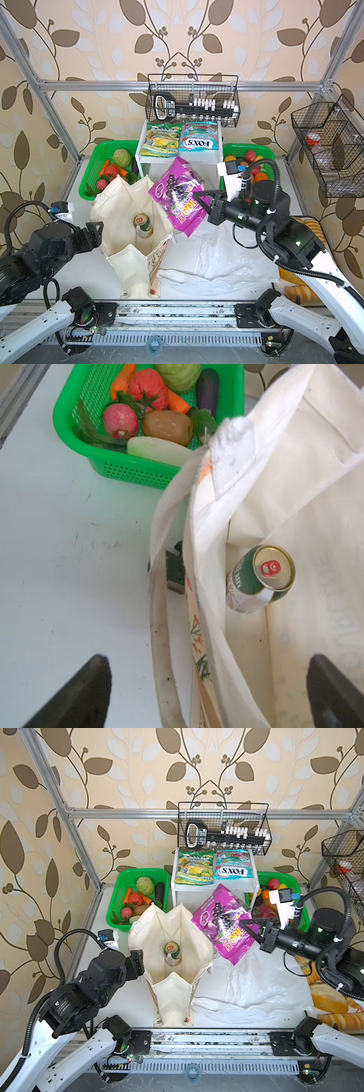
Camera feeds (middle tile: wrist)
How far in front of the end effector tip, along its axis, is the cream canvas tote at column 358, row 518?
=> 170 millimetres
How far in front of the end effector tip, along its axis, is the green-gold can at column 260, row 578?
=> 170 millimetres
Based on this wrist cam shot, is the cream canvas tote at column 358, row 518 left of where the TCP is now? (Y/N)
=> N
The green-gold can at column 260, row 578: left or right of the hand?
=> right
